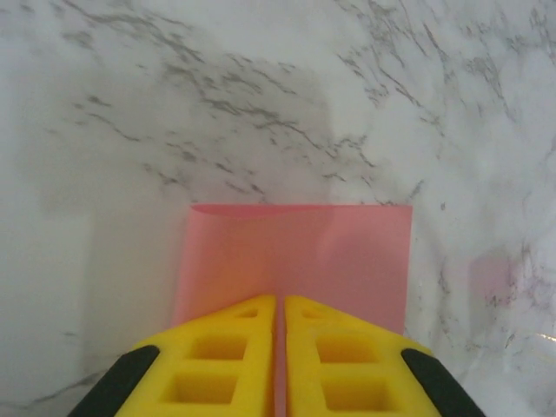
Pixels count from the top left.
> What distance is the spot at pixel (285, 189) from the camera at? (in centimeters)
9.5
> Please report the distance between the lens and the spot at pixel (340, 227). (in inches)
4.3
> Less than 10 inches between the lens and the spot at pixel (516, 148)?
Yes.
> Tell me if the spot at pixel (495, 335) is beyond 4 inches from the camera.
Yes.
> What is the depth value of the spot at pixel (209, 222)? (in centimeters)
8.1
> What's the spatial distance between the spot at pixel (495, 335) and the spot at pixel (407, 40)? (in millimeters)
174
